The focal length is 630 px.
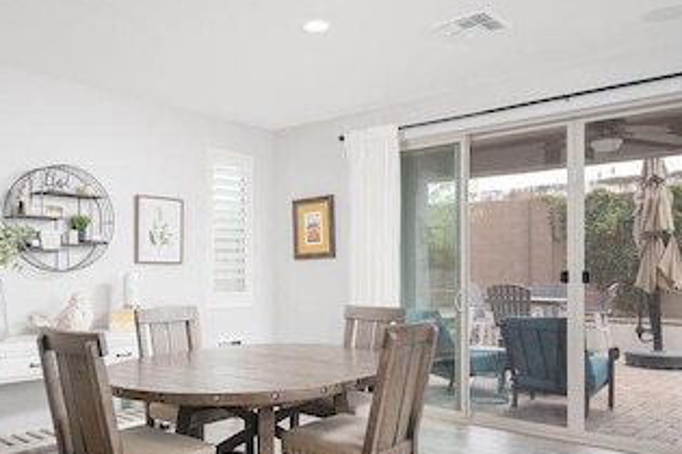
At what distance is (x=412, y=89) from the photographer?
497 cm

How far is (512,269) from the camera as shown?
478cm

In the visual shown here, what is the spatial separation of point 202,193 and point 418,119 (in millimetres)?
1873

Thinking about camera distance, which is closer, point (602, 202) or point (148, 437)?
point (148, 437)

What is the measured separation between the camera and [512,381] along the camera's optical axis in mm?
4751

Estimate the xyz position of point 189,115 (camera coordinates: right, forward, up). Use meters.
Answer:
(-1.30, 5.28, 0.93)

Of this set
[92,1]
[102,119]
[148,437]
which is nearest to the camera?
[148,437]

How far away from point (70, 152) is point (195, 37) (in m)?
1.39

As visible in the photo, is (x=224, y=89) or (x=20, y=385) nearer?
(x=20, y=385)

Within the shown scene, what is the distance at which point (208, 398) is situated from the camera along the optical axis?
7.44ft

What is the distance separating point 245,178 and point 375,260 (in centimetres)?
149

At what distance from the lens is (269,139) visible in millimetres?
6083

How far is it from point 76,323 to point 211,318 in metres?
1.49

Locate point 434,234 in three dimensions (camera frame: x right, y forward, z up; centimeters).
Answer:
(71, 515, -8)

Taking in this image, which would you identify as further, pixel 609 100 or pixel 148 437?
pixel 609 100

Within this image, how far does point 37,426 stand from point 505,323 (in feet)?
11.3

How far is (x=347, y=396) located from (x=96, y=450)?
1.58 m

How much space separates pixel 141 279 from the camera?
4.76 m

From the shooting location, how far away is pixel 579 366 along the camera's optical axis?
175 inches

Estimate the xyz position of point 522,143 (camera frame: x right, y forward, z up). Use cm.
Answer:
(127, 484, 58)

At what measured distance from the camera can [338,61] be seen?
4271mm

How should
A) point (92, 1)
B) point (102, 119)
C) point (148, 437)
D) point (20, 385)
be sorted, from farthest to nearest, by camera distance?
1. point (102, 119)
2. point (20, 385)
3. point (92, 1)
4. point (148, 437)

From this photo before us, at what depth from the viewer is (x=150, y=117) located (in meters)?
4.96
